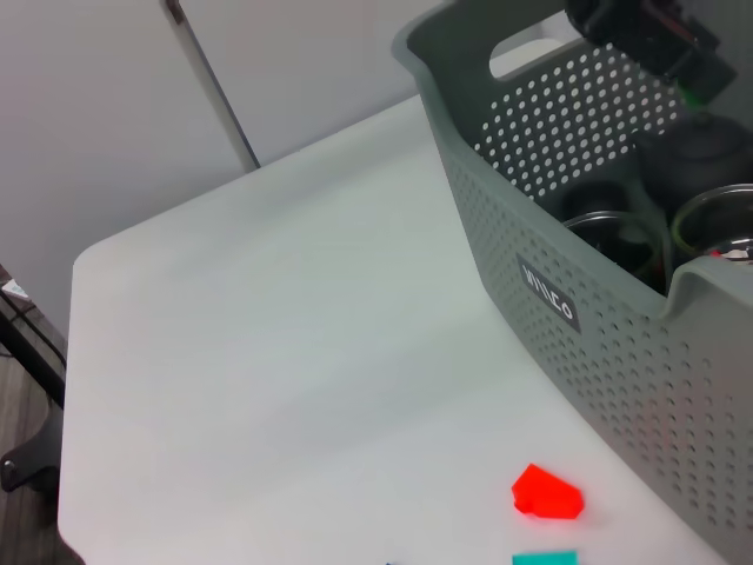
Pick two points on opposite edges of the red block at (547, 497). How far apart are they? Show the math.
Physical size ≈ 2.3 cm
Edges: (537, 517), (558, 478)
Apparent size = √((558 − 537)² + (517 − 478)²) = 44 px
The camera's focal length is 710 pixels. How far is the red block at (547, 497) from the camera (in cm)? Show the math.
Distance = focal length × physical size ÷ apparent size = 710 × 2.3 ÷ 44 = 37.1 cm
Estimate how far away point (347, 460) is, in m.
0.45
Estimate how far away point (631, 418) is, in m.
0.34
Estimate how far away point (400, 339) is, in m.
0.51
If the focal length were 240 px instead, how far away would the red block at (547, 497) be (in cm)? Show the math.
Distance = focal length × physical size ÷ apparent size = 240 × 2.3 ÷ 44 = 12.5 cm
